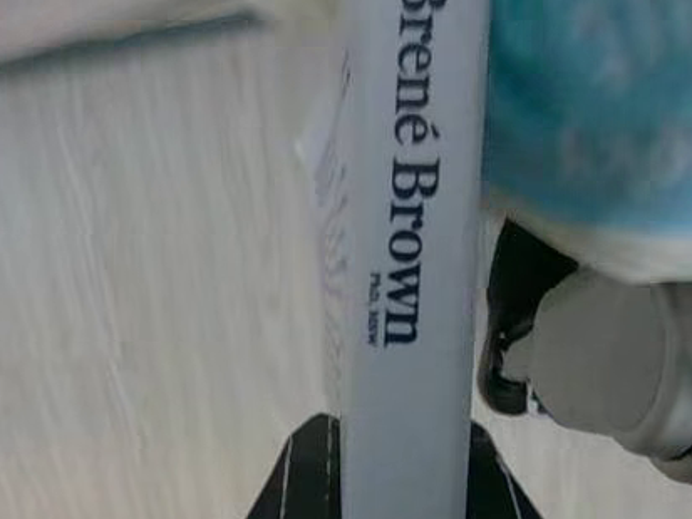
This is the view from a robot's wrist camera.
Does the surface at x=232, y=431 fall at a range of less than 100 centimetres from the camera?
yes
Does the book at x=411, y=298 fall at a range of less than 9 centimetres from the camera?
yes
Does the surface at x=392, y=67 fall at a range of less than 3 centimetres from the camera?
no
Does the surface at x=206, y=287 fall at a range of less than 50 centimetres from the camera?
no
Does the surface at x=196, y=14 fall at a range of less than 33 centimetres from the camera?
no
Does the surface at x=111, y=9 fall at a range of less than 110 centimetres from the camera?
yes
